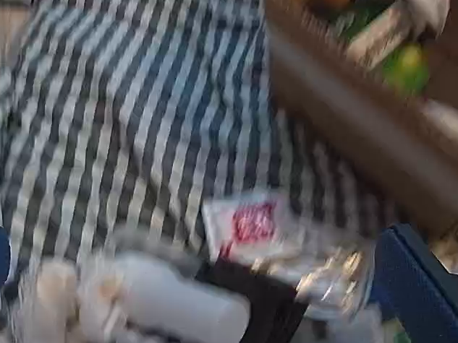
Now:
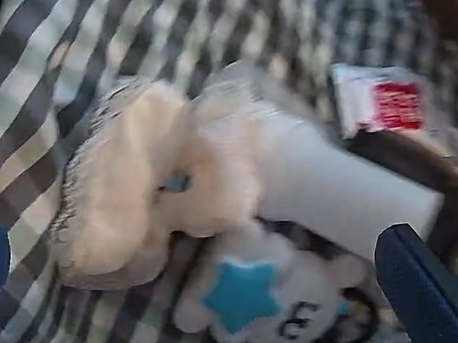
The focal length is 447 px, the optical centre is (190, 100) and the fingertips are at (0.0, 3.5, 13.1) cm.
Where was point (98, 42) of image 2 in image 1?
[23, 236]
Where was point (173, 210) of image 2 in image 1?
[79, 334]
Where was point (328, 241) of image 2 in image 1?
[182, 340]
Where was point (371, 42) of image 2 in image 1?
[234, 175]
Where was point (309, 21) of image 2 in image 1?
[178, 175]
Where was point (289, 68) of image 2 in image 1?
[164, 218]
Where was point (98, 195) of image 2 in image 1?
[30, 331]
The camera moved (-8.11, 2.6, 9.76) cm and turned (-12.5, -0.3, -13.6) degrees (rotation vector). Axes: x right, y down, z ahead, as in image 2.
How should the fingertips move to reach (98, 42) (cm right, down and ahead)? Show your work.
Match in image 1: (23, 236)
Lens distortion: too large to triangulate
Estimated depth ~ 18.7 cm
Right of the camera ~ -4.0 cm
Down from the camera ~ -2.5 cm
Offset = (right, down, depth) - fingertips = (-4.0, -2.5, 18.7) - (0.0, 3.5, 13.1) = (-4.0, -6.0, 5.6) cm
Between the fingers? no
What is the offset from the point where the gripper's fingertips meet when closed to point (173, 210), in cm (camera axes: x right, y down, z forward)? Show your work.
Match in image 1: (79, 334)
Lens distortion: too large to triangulate
Estimated depth ~ 14.8 cm
Right of the camera = (x - centre x) * depth / focal length = (173 - 190) * 14.8 / 447 = -0.6 cm
Down from the camera = (y - centre y) * depth / focal length = (210 - 100) * 14.8 / 447 = 3.6 cm
Offset = (right, down, depth) - fingertips = (-0.6, 3.6, 14.8) - (0.0, 3.5, 13.1) = (-0.6, 0.1, 1.7) cm
Between the fingers? no
